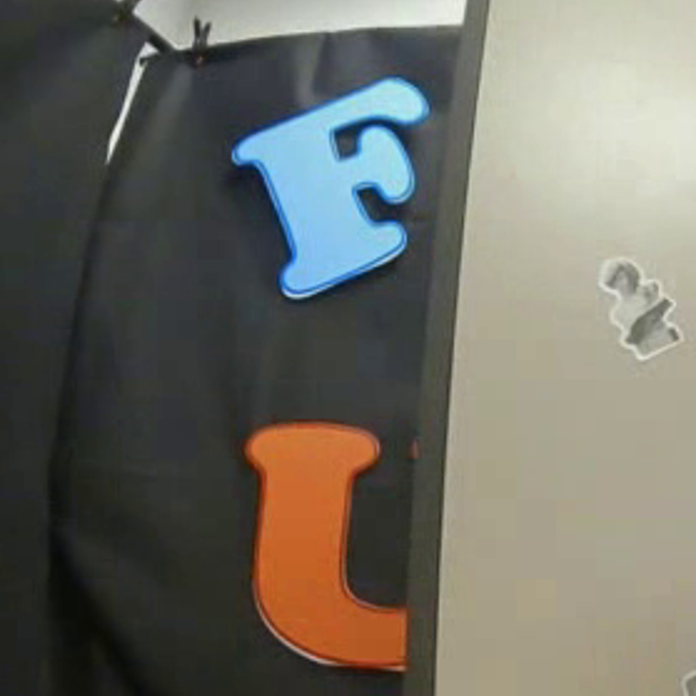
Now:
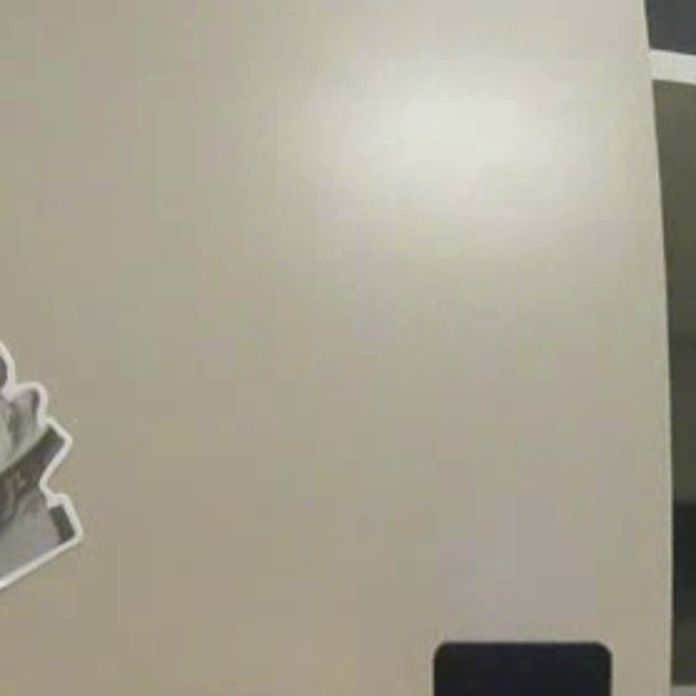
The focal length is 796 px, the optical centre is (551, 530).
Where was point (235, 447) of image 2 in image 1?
out of view
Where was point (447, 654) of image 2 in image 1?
out of view
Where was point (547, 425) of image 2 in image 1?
out of view
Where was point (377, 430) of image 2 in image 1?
out of view
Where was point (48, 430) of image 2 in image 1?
[670, 302]
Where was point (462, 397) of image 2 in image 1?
out of view
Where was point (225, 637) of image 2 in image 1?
out of view
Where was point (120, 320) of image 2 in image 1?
out of view
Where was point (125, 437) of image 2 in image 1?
out of view
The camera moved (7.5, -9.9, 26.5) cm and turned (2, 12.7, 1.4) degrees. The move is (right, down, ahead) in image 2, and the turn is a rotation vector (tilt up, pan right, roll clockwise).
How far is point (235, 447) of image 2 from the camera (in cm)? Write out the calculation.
Same point in image 1: out of view, so can't triangulate
Estimated depth ≈ 15.2 cm
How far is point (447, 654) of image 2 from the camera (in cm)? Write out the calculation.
Same point in image 1: out of view, so can't triangulate
Estimated depth ≈ 12.4 cm
